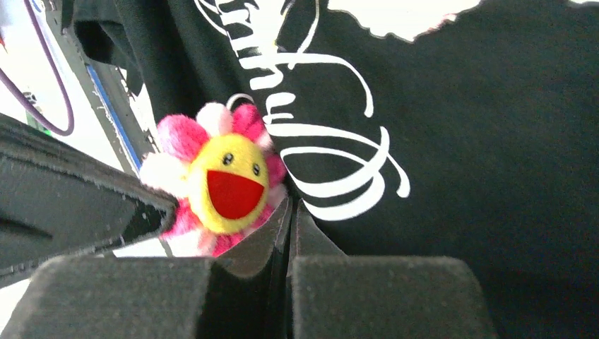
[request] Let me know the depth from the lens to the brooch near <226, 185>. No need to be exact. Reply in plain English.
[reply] Relative to the camera, the brooch near <226, 185> sits at a depth of 12 centimeters.
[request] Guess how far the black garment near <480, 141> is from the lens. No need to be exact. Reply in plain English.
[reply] In camera coordinates, the black garment near <480, 141> has a depth of 8 centimeters.
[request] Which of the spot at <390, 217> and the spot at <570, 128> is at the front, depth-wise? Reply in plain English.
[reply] Between the spot at <390, 217> and the spot at <570, 128>, the one that comes first in depth is the spot at <570, 128>.
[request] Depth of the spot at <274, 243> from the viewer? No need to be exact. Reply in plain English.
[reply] The spot at <274, 243> is at a depth of 9 centimeters.
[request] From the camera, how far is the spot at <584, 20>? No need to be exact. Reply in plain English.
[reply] The range from the camera to the spot at <584, 20> is 6 centimeters.
